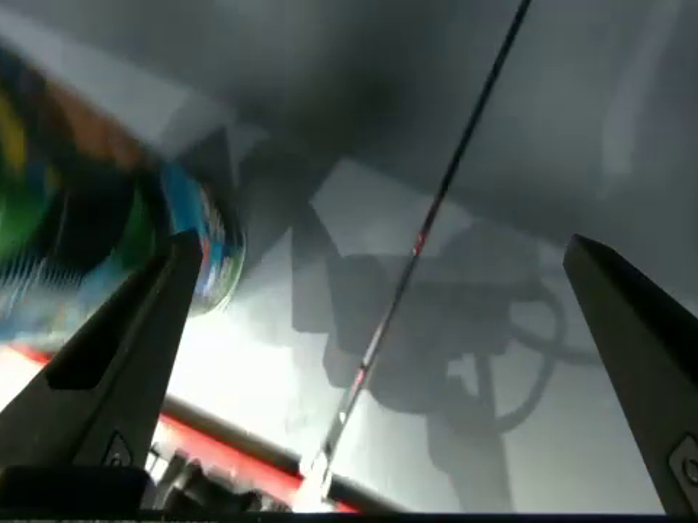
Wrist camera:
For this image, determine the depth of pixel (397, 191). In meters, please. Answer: 0.218
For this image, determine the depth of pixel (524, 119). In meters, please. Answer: 0.219
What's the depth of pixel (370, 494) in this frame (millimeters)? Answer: 202
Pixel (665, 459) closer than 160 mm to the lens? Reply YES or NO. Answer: YES
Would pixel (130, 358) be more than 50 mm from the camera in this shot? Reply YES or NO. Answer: YES
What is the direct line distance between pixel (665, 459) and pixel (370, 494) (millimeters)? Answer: 141
